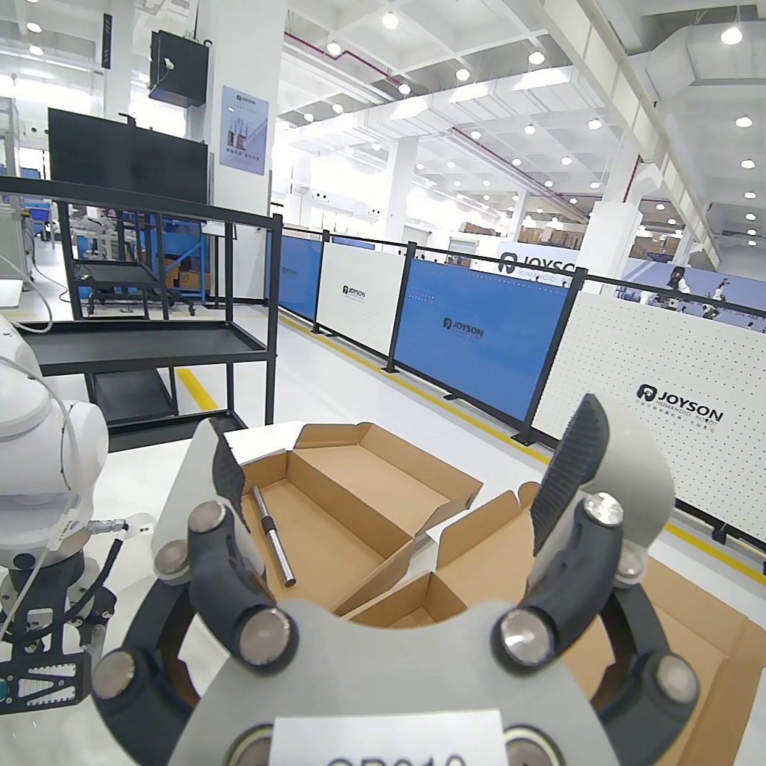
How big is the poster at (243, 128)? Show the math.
Actual size ≈ 54.6 cm
Endpoints: (242, 169), (245, 94)
Apparent size = √((245 - 242)² + (169 - 94)²) = 75 px
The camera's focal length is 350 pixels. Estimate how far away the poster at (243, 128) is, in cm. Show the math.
Distance = focal length × actual size / apparent size = 350 × 54.6 / 75 = 254.8 cm
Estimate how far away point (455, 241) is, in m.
5.420
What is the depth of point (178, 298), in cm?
339.7
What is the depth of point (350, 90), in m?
4.214
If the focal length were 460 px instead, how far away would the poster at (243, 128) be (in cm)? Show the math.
Distance = focal length × actual size / apparent size = 460 × 54.6 / 75 = 334.9 cm
